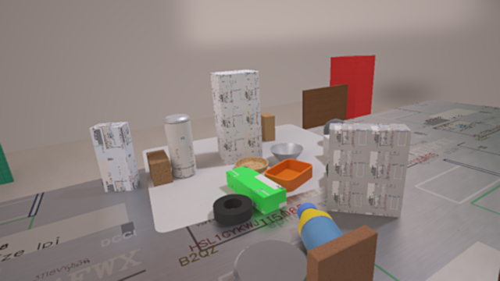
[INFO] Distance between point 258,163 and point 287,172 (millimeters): 84 mm
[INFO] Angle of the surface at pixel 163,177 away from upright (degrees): 0°
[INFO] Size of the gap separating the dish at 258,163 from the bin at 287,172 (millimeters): 29 mm
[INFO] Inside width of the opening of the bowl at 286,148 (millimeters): 78 mm
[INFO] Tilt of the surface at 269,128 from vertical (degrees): 0°
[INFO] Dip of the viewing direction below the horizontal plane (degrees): 18°
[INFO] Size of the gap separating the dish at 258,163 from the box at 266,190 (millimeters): 16 mm
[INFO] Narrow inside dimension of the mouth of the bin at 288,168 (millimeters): 59 mm
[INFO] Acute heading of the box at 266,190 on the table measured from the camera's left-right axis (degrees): 57°
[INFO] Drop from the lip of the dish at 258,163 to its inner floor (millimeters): 10 mm
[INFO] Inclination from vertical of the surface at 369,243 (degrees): 0°
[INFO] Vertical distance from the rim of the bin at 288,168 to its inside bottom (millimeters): 21 mm
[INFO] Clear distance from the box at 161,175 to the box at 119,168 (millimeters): 24 mm
